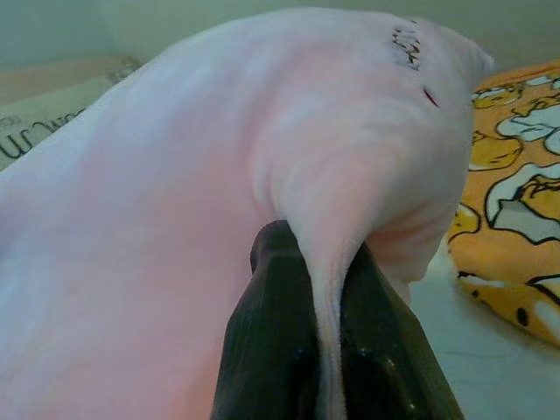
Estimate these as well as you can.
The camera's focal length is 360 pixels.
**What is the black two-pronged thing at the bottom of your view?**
My gripper's fingers

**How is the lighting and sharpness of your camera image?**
The image is rather dim and a bit soft and grainy.

**I want to know how far the spot at pixel (467, 369) is from the camera. I need it in meters. Just the number.**
0.302

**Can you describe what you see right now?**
My black gripper fingers are pinching a soft pale pink fabric item with dark stitching near its top, with an orange cartoon-patterned fabric item on the right and a pale item with dark lettering on the left.

